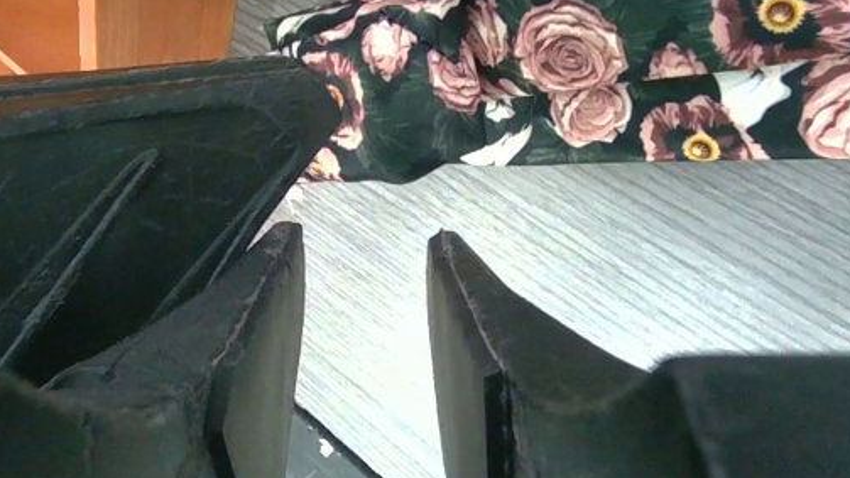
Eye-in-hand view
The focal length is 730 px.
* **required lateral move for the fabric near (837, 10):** Right
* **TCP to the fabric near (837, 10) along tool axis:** 0.6 centimeters
